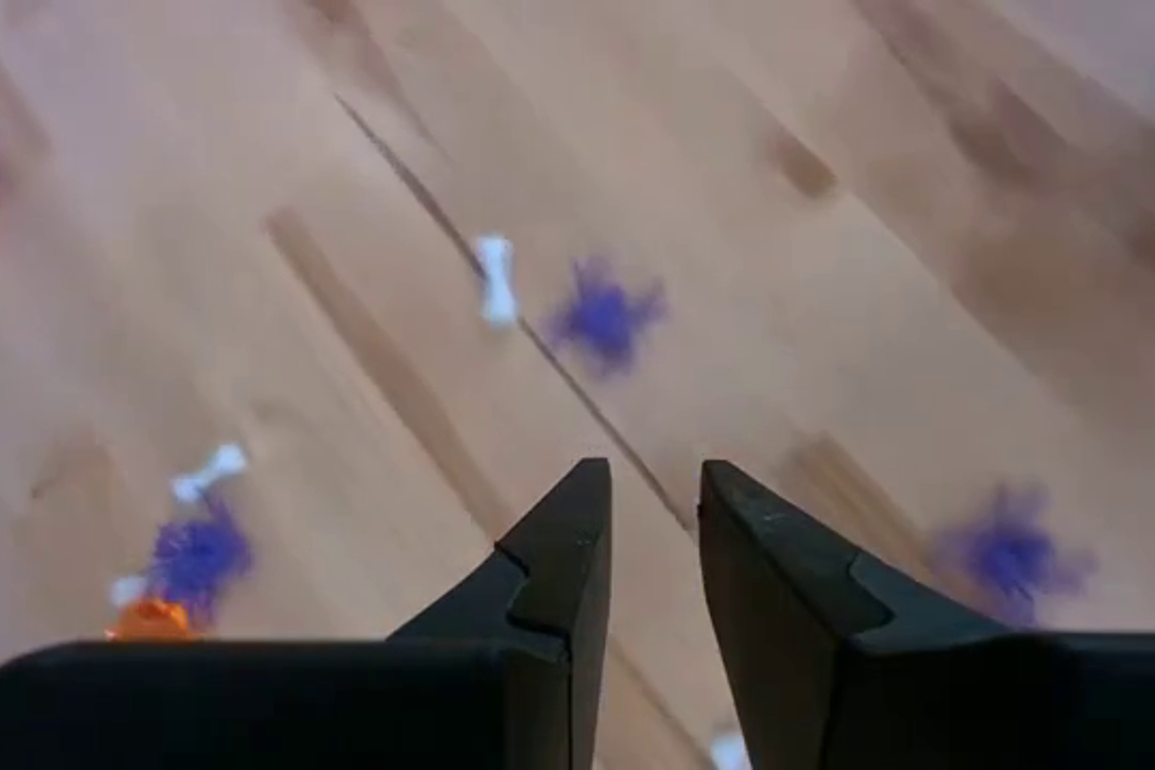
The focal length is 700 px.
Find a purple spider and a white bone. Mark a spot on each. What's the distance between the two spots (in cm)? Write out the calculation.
Purple spider: pixel (604, 317), depth ≈ 18.6 cm
White bone: pixel (225, 463), depth ≈ 20.9 cm
Offset in the image plane ≈ 12.2 cm
Depth offset = 20.9 − 18.6 = 2.3 cm
Distance = √(offset in the image plane² + depth offset²) = √(12.2² + 2.3²) = 12.4 cm
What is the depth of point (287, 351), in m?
0.21
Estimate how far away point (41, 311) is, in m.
0.23
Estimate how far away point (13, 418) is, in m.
0.23
